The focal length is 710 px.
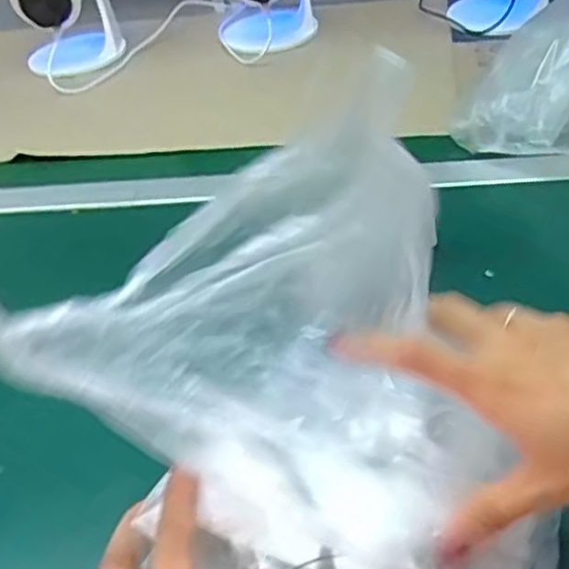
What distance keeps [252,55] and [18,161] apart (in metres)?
0.304

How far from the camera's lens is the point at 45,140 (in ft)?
3.300

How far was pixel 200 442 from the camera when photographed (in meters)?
0.292

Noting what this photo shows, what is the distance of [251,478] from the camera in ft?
0.957

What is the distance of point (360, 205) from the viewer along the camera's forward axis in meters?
0.341

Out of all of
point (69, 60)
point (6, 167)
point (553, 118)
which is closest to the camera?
point (553, 118)

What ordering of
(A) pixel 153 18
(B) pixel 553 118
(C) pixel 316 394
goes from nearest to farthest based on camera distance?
(C) pixel 316 394 < (B) pixel 553 118 < (A) pixel 153 18

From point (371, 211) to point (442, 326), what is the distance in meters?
0.065

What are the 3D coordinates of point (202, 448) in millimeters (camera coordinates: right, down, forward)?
(-33, 67, 291)

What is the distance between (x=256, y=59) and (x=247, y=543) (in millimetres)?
687

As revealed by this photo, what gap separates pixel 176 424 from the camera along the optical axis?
11.49 inches

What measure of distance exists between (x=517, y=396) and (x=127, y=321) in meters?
0.166

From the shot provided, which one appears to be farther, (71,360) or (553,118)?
(553,118)

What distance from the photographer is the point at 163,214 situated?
65.5 centimetres

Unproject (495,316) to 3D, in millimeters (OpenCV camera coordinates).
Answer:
(97, 15, 318)

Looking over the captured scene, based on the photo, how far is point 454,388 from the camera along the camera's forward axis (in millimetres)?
293

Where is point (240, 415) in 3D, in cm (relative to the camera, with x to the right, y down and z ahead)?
(-1.8, 5.6, 30.2)

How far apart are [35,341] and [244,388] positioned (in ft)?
0.283

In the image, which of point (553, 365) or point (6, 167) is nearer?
point (553, 365)

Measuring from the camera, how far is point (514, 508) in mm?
277

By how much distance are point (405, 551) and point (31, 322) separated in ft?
0.583

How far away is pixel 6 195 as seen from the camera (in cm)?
71.1

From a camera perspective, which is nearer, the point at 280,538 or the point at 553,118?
the point at 280,538
